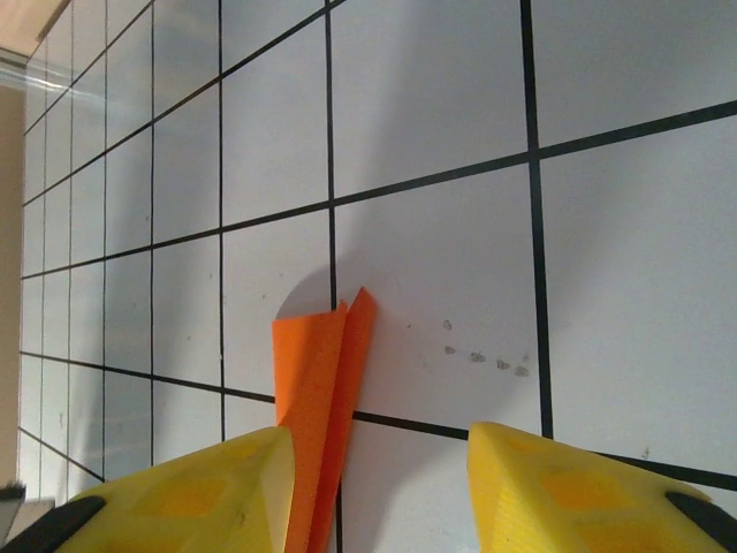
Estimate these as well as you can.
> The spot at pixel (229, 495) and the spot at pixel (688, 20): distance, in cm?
16.6 cm
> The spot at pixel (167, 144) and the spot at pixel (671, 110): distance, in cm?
32.1 cm
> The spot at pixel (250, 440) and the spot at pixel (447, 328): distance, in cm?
10.9 cm
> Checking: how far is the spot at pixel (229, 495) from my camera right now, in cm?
6.5 cm
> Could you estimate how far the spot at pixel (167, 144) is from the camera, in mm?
339 mm
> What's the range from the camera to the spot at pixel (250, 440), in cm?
8.3 cm
